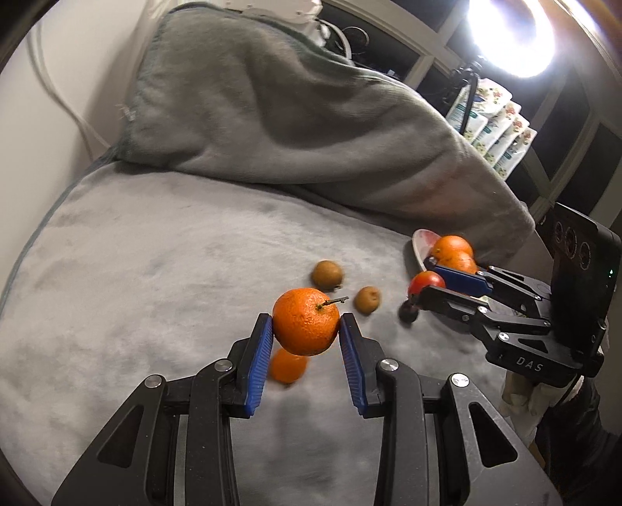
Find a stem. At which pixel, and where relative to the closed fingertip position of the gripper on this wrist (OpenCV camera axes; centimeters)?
[324, 304], offset (0.9, -1.2, -1.3)

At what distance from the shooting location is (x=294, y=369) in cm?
14.6

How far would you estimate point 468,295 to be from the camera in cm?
17.1

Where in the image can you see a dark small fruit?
(408, 311)

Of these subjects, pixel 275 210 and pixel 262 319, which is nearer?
pixel 262 319

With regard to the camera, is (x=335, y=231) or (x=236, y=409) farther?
(x=335, y=231)

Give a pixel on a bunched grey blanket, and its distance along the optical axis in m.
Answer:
[292, 116], 0.237 m

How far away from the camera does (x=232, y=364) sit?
0.260 ft

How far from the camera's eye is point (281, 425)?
0.125 meters

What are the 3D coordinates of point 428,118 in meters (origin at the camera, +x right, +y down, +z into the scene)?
(0.161, -0.185, 0.248)

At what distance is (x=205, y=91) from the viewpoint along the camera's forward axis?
0.198 metres

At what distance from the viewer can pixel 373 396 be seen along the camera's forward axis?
6.7 cm

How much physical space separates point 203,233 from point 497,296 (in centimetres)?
27.2

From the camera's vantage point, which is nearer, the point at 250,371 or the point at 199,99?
the point at 250,371

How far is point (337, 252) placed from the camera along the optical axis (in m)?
0.269

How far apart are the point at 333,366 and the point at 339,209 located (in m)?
0.227

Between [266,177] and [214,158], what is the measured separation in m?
0.067

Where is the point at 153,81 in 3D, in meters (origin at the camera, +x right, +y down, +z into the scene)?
(-0.158, -0.183, 0.158)

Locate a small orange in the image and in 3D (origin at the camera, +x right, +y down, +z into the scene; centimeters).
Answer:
(287, 366), at (-1.3, 7.0, 14.5)

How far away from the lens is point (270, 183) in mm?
281

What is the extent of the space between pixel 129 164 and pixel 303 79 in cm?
21.4

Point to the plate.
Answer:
[418,246]
